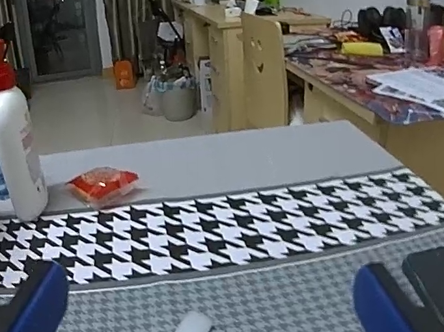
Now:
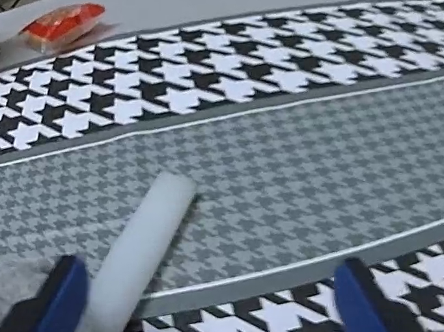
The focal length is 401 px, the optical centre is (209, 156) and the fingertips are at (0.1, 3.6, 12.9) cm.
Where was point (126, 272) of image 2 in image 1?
out of view
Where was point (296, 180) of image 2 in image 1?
[276, 319]
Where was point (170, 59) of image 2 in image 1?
[189, 226]
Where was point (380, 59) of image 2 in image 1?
[342, 230]
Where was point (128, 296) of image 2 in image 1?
out of view
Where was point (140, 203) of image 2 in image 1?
[175, 329]
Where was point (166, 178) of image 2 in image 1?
[193, 315]
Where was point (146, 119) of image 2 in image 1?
[175, 272]
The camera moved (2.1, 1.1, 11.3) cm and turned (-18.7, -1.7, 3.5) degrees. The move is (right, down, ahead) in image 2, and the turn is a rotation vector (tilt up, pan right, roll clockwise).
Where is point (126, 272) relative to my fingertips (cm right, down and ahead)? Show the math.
In image 1: out of view, so can't triangulate
Depth: about 15.6 cm
Right of the camera: about -3.4 cm
Down from the camera: about 4.7 cm
From the fingertips = (right, down, depth) - fingertips = (-3.4, 4.7, 15.6) - (0.1, 3.6, 12.9) = (-3.5, 1.1, 2.7) cm
Would the fingertips close on that exact spot? no
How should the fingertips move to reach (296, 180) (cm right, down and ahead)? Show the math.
In image 1: (276, 319)
Lens distortion: too large to triangulate
Depth: about 19.5 cm
Right of the camera = (x - centre x) * depth / focal length = (296 - 209) * 19.5 / 401 = 4.2 cm
Down from the camera = (y - centre y) * depth / focal length = (180 - 156) * 19.5 / 401 = 1.2 cm
From the fingertips = (right, down, depth) - fingertips = (4.2, 1.2, 19.5) - (0.1, 3.6, 12.9) = (4.1, -2.4, 6.6) cm
Would the fingertips close on that exact spot? no
